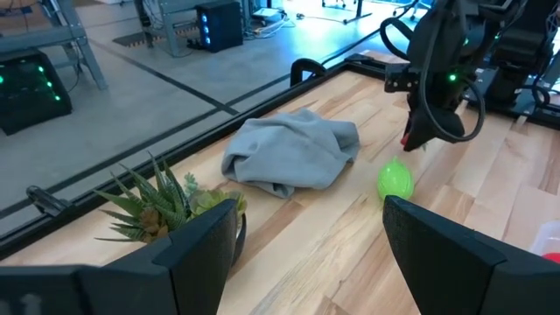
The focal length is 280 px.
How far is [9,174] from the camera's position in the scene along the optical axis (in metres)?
1.783

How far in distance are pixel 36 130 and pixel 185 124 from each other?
1146 mm

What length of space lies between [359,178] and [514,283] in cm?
40.5

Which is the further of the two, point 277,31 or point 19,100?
point 277,31

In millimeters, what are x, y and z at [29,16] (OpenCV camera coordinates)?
(-2485, -1413, 2758)

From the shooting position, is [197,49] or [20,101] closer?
[20,101]

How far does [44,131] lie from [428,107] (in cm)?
271.1

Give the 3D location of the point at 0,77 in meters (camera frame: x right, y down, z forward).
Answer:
(-2.018, -0.593, 2.011)

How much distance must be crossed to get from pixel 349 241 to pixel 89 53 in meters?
3.049

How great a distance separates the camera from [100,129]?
7.126ft

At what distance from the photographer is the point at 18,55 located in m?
2.056

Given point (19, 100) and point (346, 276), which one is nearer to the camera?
point (346, 276)

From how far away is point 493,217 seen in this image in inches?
15.21

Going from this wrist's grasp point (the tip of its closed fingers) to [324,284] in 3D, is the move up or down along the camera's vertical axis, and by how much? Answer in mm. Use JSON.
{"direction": "down", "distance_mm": 120}

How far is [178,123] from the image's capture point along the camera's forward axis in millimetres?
2219

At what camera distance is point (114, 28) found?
3946mm

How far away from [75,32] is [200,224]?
3.105 metres

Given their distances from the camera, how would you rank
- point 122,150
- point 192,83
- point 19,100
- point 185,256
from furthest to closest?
1. point 192,83
2. point 19,100
3. point 122,150
4. point 185,256

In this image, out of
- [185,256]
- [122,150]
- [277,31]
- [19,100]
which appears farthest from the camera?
[277,31]

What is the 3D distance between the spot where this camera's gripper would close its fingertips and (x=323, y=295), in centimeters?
23.6

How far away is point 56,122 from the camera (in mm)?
2257

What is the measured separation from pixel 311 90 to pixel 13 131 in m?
2.573

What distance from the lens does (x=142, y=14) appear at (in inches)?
134.30

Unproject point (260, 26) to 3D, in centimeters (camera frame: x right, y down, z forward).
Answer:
(-32.7, -192.4, 406.3)

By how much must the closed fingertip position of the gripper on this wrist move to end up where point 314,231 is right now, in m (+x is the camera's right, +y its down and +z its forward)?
(0.031, 0.074, 0.263)

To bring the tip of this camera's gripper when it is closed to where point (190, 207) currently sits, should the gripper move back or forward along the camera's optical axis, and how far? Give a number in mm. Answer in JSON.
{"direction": "forward", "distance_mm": 192}

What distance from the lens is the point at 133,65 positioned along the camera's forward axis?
318.6cm
